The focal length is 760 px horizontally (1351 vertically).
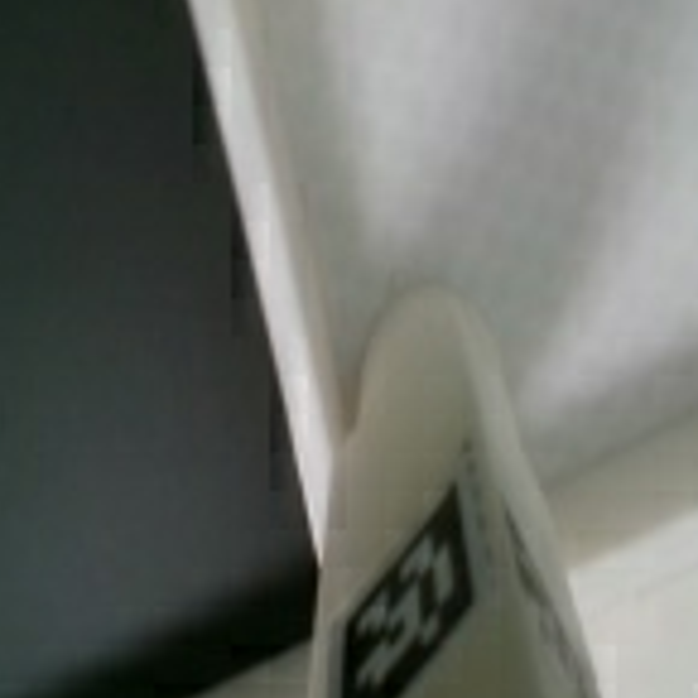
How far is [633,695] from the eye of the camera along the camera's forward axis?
0.506 ft

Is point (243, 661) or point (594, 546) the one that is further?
point (243, 661)

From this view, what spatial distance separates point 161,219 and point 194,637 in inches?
2.27

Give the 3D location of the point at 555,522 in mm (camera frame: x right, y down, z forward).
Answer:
(46, 22, 166)

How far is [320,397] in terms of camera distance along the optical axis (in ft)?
0.49

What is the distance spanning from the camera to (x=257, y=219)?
14.3 cm

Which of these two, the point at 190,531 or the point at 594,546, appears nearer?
the point at 594,546

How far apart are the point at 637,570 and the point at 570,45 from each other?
2.53 inches

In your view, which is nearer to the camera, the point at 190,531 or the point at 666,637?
the point at 666,637

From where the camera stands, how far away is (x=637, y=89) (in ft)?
0.53

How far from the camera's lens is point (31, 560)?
0.614 ft

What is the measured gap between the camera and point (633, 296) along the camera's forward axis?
0.17 m

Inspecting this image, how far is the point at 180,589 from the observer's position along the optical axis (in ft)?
0.61

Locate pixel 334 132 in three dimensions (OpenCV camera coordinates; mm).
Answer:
(-3, -26, 166)

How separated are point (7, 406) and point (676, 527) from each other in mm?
148

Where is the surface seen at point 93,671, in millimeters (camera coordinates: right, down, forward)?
(-61, 44, 191)

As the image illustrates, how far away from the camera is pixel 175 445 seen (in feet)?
0.59

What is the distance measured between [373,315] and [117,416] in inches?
2.36

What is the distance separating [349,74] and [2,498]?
9.7cm

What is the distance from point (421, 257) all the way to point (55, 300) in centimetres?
8.1

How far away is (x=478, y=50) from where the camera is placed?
162mm
